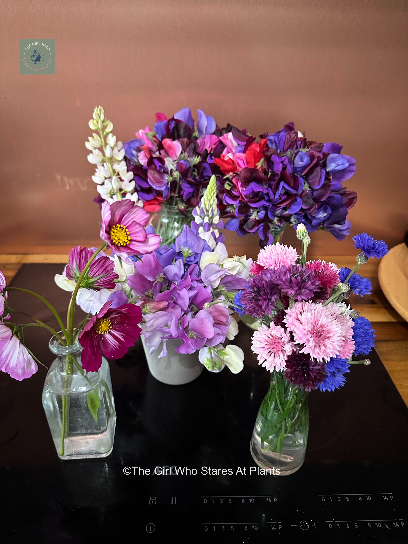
- the white ceramic vase at [173, 364] grasp width (centimetres): 6
- the magenta cosmos flower at [109, 334] span (centimetres): 6
- depth reading for the magenta cosmos flower at [109, 334] (centimetres): 43
- sensor-to-bouquet of sweet peas at [171, 280] distance (centimetres): 50
